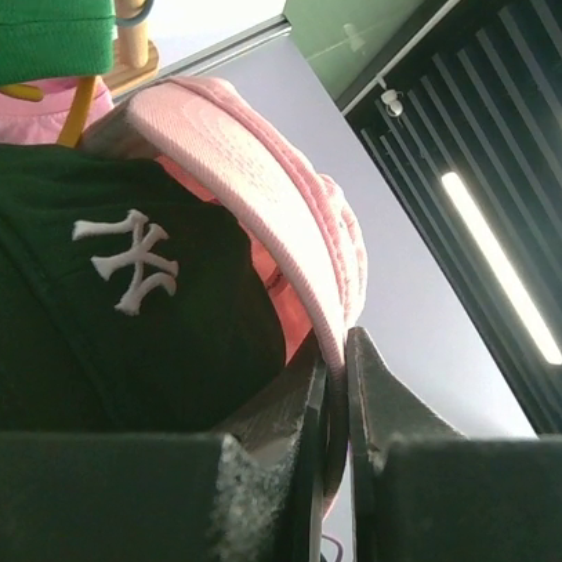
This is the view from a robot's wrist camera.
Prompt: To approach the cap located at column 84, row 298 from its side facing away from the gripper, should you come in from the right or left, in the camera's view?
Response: Left

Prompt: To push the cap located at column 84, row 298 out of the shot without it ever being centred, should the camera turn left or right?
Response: Right

